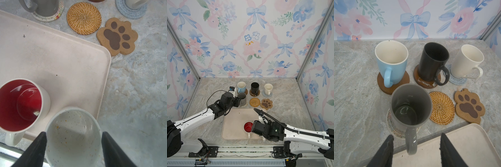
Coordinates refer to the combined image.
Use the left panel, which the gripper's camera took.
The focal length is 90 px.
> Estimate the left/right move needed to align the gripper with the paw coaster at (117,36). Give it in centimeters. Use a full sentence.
The lateral offset of the paw coaster at (117,36) from the gripper fingertips is 13.5 cm right.
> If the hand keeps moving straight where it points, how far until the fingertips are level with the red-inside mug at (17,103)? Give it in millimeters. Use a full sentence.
Projected onto the approach axis, the distance from the fingertips to the red-inside mug at (17,103) comes to 118 mm.
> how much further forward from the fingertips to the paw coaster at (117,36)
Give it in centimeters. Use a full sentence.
The paw coaster at (117,36) lies ahead of the gripper tips, along the gripper axis, by 24.8 cm.
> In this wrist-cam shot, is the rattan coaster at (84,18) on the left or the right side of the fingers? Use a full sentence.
The side of the gripper that the rattan coaster at (84,18) is on is the right.
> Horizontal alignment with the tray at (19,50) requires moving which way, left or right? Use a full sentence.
To grasp the tray at (19,50), the jaws have to slide left.
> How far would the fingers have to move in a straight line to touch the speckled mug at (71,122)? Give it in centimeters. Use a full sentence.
The distance from the fingertips to the speckled mug at (71,122) is 14.0 cm.
